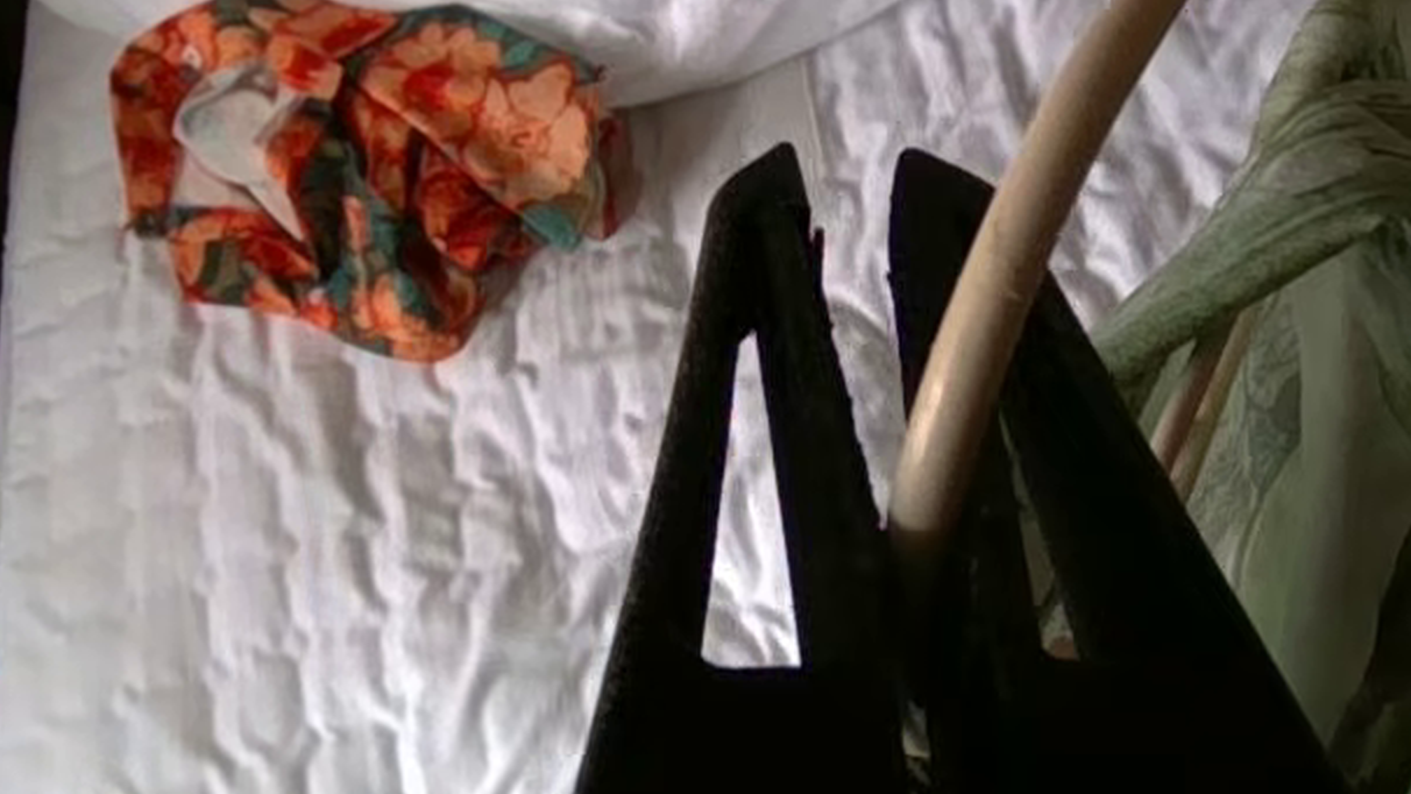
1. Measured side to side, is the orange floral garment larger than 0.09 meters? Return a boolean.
True
